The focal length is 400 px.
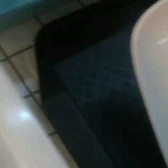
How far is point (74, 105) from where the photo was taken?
32.7 cm

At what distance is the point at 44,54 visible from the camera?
35.1cm

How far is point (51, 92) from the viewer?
1.077 feet

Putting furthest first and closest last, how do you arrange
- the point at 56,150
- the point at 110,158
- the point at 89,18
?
the point at 89,18 > the point at 110,158 > the point at 56,150

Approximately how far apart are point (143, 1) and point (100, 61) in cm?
7.9

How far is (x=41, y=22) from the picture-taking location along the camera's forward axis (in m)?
0.363

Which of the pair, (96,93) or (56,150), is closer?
(56,150)

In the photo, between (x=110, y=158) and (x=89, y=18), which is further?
(x=89, y=18)

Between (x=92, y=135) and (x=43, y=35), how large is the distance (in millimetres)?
102

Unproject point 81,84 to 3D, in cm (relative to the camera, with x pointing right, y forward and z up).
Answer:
(-0.2, 34.7, 0.0)

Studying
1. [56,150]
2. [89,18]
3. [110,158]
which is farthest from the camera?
[89,18]

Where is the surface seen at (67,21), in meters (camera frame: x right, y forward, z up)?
(-0.015, 0.367, 0.057)

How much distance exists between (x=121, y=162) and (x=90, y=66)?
0.292 feet

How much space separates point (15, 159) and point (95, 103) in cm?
16.9

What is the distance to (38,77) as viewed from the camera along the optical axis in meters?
0.340

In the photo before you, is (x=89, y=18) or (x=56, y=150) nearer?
(x=56, y=150)

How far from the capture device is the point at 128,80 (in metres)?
0.357

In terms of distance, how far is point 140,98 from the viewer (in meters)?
0.352

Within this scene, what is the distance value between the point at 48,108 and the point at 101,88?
55 millimetres

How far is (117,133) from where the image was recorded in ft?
1.093

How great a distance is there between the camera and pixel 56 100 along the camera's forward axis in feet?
1.061

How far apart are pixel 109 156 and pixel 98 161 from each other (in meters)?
0.012

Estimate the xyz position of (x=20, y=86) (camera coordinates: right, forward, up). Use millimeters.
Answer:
(-54, 335, -2)
